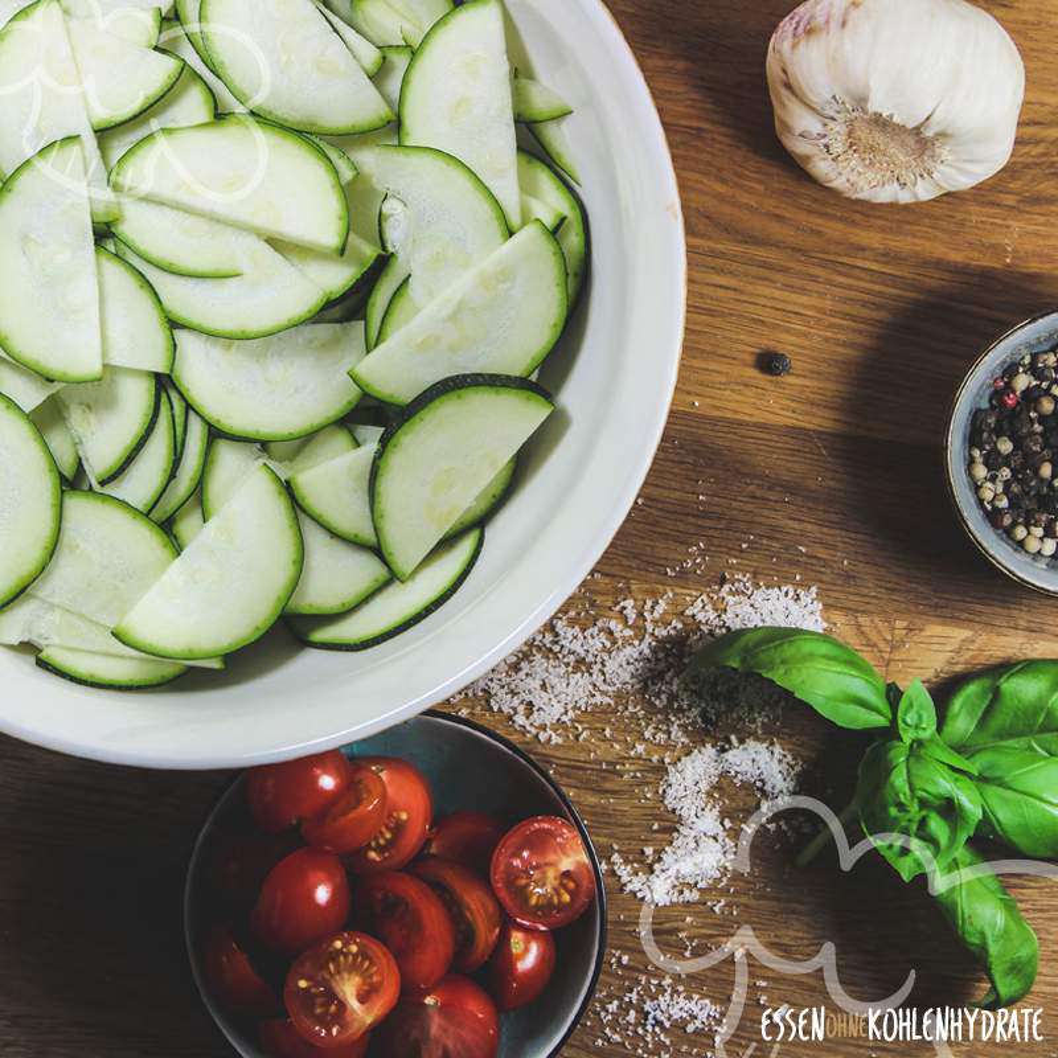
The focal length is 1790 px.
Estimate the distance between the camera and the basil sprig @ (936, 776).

roughly 39.9 cm

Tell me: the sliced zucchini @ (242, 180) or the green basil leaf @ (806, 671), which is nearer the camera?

the sliced zucchini

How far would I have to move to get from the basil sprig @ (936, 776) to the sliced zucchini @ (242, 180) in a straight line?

roughly 19.8 cm

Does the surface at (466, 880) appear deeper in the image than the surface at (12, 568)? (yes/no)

yes

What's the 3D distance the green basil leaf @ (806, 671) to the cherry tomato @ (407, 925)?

roughly 10.6 cm

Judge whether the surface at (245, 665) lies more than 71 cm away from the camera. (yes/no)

no

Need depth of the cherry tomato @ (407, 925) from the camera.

roughly 40.2 cm

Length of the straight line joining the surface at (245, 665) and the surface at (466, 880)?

roughly 8.3 cm

